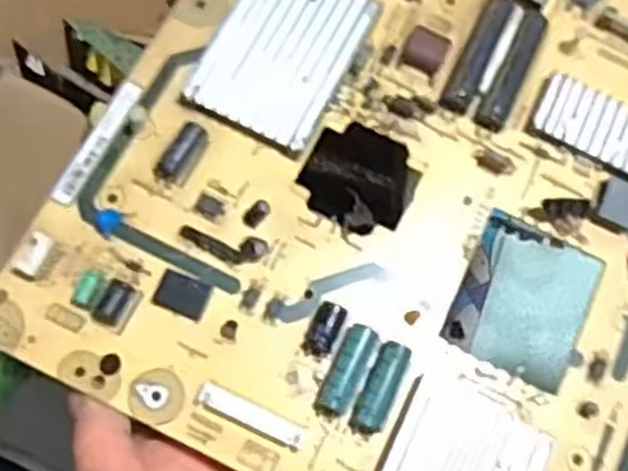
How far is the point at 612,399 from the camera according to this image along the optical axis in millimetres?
296

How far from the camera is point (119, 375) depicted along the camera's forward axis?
29.0 cm

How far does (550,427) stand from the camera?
0.960 ft

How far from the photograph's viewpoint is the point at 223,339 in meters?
0.293

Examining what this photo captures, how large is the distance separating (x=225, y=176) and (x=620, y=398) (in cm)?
16.3

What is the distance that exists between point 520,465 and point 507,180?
0.102 m

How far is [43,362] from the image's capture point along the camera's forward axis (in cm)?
29.0

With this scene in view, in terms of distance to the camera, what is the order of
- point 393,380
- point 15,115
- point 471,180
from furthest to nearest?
point 15,115, point 471,180, point 393,380

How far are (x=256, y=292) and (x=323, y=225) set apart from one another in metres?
0.034

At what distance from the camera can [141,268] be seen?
0.978 ft

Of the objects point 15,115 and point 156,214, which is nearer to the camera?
point 156,214

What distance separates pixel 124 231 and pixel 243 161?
0.161 ft

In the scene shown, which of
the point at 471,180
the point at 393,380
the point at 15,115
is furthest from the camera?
the point at 15,115

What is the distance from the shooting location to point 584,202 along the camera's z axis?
0.311m

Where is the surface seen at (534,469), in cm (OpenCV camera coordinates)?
(7.4, 7.8, 28.3)

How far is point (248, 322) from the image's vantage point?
29.5 cm

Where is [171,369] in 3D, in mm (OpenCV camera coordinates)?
(-47, 45, 290)

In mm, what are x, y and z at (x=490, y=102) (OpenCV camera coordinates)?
(68, -51, 316)

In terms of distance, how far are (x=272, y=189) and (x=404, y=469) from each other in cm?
10.7

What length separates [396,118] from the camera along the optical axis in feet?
1.037

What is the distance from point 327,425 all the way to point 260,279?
55 millimetres

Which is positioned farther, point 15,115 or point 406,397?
point 15,115

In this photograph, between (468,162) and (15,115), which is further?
(15,115)
